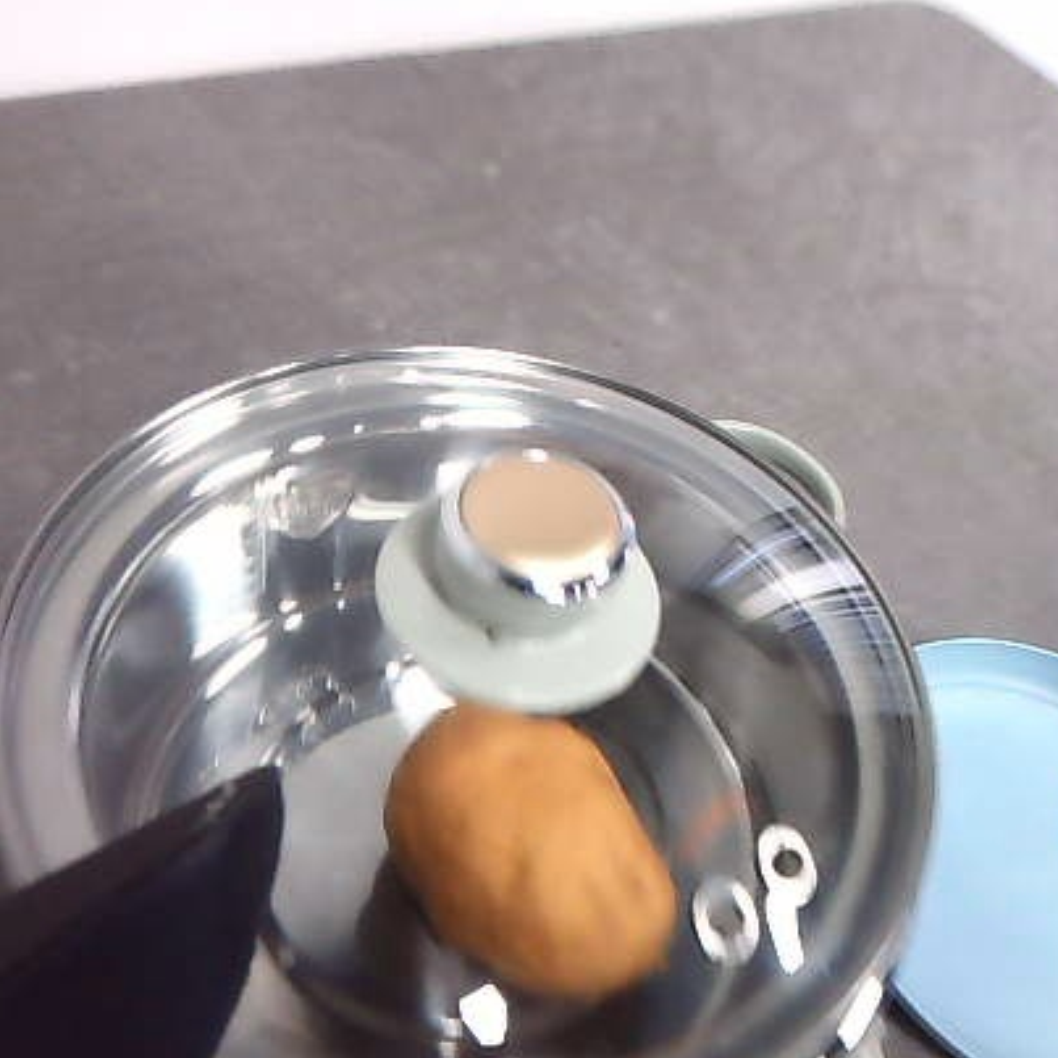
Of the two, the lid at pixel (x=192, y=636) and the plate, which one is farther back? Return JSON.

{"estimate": "plate"}

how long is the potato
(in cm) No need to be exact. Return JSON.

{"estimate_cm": 9}

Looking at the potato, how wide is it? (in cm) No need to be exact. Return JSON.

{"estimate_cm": 6}

